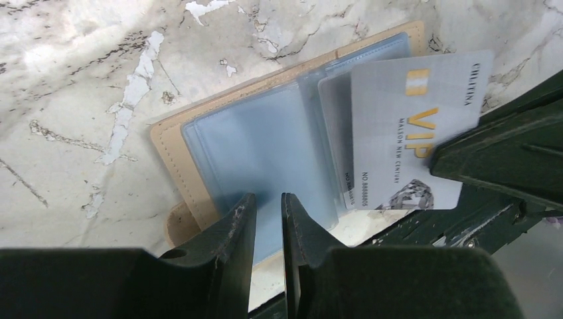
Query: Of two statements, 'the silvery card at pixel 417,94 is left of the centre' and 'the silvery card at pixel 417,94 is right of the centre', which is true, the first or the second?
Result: the second
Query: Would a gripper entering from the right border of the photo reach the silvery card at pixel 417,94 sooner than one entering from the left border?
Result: yes
